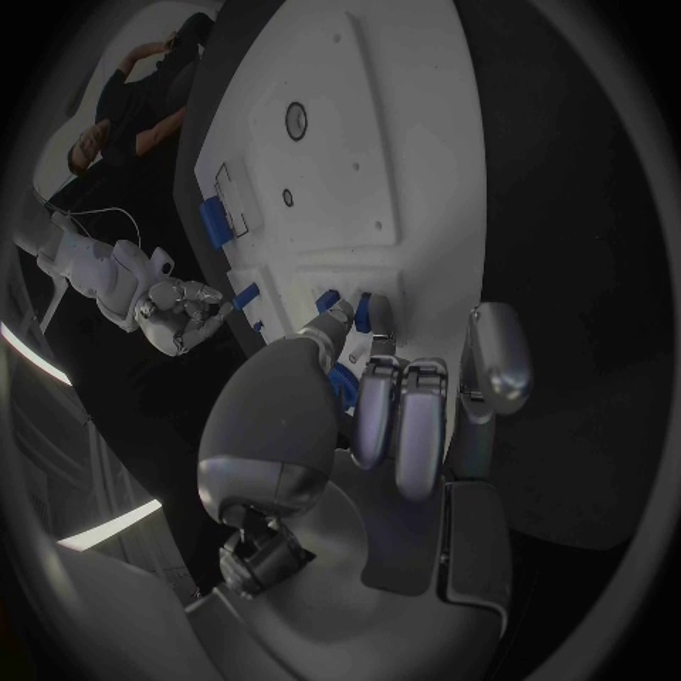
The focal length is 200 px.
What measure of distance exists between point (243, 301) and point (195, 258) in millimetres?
499

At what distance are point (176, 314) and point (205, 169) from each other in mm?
196

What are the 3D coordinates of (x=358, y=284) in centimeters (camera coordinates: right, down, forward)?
(1.0, -3.5, 14.2)

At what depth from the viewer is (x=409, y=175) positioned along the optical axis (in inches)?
3.42

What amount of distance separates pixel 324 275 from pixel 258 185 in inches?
4.23

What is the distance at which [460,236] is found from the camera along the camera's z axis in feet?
0.285

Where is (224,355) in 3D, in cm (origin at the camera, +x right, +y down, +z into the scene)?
(-44.4, 3.8, 64.5)

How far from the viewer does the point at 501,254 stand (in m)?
0.079

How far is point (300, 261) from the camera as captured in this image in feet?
0.600

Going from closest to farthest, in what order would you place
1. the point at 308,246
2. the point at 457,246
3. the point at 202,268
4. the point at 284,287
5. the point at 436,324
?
the point at 457,246
the point at 436,324
the point at 308,246
the point at 284,287
the point at 202,268

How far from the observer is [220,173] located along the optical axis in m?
0.156

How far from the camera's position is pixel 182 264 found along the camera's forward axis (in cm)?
49.2

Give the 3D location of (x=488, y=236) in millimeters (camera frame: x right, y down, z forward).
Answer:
(75, -44, 79)

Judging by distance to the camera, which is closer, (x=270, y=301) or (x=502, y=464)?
(x=502, y=464)

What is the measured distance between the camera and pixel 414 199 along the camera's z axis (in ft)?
0.303

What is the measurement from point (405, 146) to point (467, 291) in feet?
0.242

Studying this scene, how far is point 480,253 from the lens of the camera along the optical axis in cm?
8.4

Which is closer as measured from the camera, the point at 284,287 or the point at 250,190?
the point at 250,190

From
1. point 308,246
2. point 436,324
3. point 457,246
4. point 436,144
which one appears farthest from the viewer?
point 308,246

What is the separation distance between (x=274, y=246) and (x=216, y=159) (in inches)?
5.67

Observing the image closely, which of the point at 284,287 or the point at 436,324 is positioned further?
the point at 284,287

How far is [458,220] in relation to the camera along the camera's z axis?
0.083 m

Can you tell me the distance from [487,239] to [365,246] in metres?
0.078
